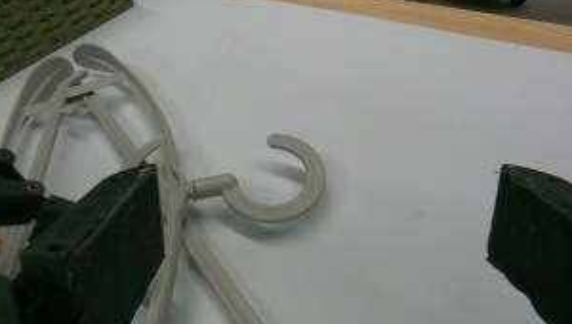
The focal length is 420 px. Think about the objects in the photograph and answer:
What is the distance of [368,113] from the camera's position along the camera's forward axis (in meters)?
0.312

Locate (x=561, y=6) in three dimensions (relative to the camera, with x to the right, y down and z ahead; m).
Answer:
(1.056, -0.596, 1.566)

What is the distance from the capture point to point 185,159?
295 mm

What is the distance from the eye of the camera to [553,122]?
11.29 inches

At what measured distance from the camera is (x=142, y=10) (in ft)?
1.612

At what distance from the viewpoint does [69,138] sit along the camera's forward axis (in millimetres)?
324

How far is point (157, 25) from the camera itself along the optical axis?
0.456 metres

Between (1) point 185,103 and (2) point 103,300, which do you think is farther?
(1) point 185,103

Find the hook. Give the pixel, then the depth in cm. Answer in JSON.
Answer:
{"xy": [313, 193], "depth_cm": 24.9}

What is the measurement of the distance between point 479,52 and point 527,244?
31.7 cm

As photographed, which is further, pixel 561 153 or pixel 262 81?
pixel 262 81

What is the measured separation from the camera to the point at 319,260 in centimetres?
22.6

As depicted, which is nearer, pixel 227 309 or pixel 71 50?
pixel 227 309

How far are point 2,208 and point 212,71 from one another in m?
0.238

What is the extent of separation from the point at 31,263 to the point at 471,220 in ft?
0.743

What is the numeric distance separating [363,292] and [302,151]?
0.328ft

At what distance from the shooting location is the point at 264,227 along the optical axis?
9.65 inches

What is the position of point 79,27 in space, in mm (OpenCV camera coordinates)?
(-225, -147, 449)
